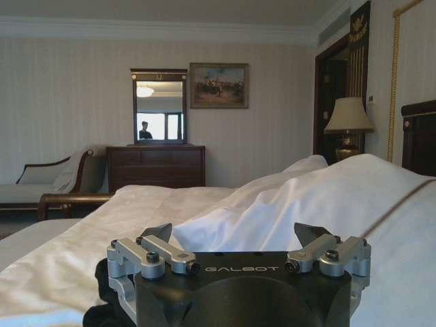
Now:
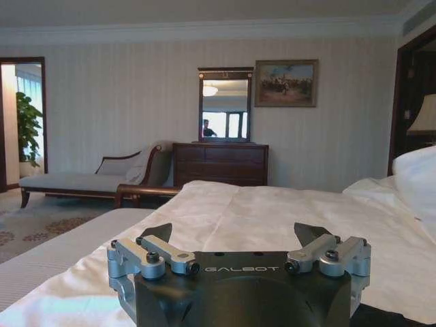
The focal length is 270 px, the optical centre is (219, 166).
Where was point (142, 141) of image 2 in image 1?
[72, 145]
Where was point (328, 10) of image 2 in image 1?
[255, 18]
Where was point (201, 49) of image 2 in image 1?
[133, 49]
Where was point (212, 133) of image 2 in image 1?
[149, 136]
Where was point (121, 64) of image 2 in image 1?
[43, 62]
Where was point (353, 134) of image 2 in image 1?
[282, 133]
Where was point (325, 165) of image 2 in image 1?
[259, 163]
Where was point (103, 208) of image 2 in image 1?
[25, 222]
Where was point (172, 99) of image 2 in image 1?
[104, 101]
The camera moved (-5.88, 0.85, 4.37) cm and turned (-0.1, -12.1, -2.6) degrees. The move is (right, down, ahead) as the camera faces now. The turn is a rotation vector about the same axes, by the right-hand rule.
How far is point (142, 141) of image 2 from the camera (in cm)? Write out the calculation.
Same point in image 1: (72, 145)
Lens distortion: small
Corrected for the turn = (72, 145) rotated by (0.1, 12.1, 2.6) degrees = (140, 141)
Parallax in x = 140 - 142 = -2 px, too small to triangulate
Depth by eye: about 379.7 cm
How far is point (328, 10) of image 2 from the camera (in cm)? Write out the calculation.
Same point in image 1: (255, 18)
Lens distortion: small
Corrected for the turn = (255, 18) rotated by (0.1, 12.1, 2.6) degrees = (323, 12)
Parallax in x = 323 - 328 = -5 px, too small to triangulate
Depth by eye: about 316.7 cm
